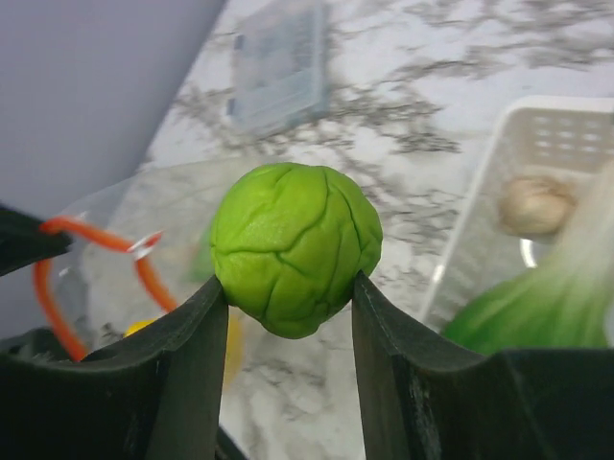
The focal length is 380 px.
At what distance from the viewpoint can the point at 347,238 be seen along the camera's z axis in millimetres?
130

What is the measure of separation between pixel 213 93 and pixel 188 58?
0.573ft

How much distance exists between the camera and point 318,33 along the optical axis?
488 millimetres

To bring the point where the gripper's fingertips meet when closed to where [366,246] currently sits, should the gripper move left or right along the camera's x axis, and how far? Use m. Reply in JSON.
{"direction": "right", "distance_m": 0.027}

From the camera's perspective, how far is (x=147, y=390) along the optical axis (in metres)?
0.062

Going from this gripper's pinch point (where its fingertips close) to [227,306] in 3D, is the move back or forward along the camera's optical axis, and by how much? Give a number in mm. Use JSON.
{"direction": "back", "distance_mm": 30}

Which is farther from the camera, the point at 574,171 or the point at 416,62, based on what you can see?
the point at 416,62

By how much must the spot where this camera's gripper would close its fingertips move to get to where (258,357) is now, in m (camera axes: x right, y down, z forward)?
(-0.051, 0.122, 0.272)

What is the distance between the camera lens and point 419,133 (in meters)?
0.394

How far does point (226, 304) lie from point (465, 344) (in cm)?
18.4

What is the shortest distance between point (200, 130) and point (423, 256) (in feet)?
1.423

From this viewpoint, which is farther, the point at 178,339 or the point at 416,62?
the point at 416,62

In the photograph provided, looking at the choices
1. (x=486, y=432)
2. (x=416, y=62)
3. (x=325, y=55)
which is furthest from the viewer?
(x=325, y=55)

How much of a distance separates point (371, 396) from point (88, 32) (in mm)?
745

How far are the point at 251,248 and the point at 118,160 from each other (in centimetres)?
70.2

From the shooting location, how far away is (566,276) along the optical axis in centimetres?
23.8

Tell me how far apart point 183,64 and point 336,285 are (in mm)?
749

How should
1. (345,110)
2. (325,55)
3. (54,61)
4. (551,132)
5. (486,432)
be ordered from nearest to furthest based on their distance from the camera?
(486,432) < (551,132) < (345,110) < (325,55) < (54,61)

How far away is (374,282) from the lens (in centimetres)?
37.2

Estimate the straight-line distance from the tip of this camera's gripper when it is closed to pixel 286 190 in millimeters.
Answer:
40

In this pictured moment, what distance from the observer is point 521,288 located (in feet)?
0.822

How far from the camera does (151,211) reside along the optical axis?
24.82 inches

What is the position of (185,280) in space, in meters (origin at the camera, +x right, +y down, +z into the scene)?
(-0.174, 0.068, 0.528)

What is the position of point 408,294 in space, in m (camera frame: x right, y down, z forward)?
(0.092, 0.058, 0.350)

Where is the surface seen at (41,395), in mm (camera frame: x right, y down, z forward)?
(-31, 19, 43)

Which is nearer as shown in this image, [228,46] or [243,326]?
[243,326]

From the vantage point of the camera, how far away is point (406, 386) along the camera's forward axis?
0.197 feet
